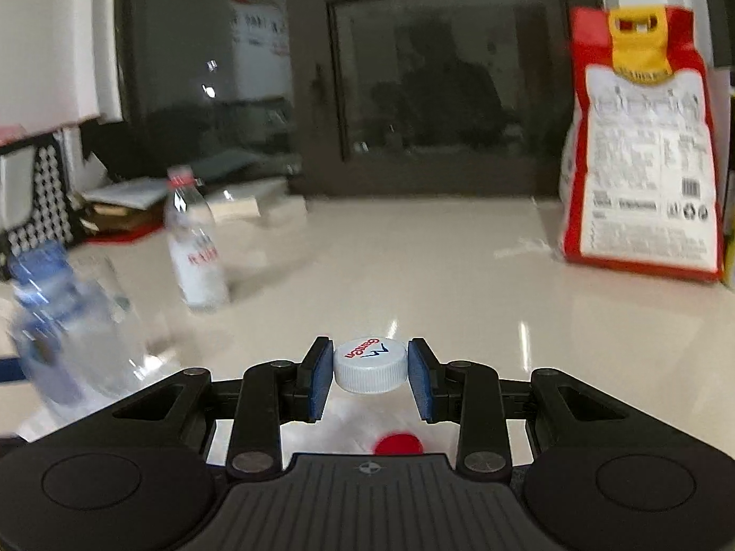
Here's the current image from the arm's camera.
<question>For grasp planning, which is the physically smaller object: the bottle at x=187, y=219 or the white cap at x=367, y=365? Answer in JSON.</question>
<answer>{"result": "white cap"}</answer>
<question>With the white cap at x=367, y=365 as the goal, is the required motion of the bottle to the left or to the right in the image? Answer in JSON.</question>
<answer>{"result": "right"}</answer>
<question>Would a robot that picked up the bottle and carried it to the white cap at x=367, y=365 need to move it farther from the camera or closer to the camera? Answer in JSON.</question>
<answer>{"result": "closer"}</answer>
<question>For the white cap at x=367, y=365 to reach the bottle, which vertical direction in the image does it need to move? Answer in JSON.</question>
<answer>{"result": "up"}</answer>
